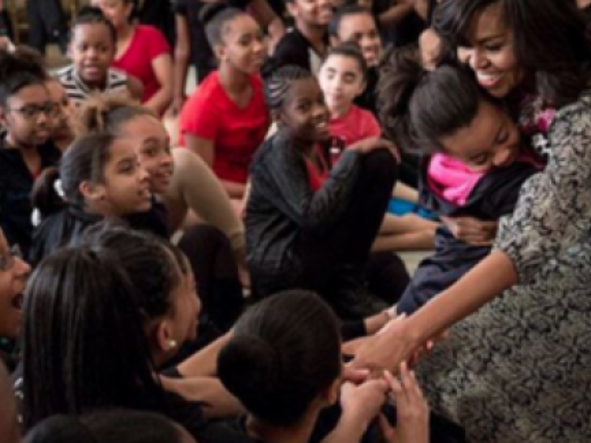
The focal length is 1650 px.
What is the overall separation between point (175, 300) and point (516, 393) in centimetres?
77

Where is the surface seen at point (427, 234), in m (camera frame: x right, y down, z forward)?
(0.42, 0.04, 5.27)

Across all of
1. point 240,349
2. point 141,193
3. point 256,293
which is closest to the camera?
point 240,349

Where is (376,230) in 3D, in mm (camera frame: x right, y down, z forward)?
(220, 24, 4457)

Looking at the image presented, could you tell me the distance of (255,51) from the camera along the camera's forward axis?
553 cm

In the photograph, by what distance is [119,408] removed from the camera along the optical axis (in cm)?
200

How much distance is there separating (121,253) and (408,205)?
10.3ft

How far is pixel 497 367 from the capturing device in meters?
2.93

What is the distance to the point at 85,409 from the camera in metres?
2.10

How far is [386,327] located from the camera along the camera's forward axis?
8.76 ft

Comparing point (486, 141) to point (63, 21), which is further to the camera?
point (63, 21)

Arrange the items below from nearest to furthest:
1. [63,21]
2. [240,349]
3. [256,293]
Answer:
[240,349], [256,293], [63,21]

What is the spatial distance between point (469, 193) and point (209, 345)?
23.2 inches

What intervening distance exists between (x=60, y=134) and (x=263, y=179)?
55cm

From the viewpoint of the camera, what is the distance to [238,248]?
15.3ft

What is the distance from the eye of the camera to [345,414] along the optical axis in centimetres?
264

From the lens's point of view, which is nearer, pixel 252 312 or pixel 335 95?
pixel 252 312

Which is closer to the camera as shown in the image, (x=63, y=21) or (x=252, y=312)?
(x=252, y=312)

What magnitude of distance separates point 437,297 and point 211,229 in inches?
63.7

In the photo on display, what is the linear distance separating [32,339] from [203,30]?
5.18 meters

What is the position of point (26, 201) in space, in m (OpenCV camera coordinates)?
(-0.68, -0.05, 4.14)

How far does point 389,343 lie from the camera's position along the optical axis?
2624 mm

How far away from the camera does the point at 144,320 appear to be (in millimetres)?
2348
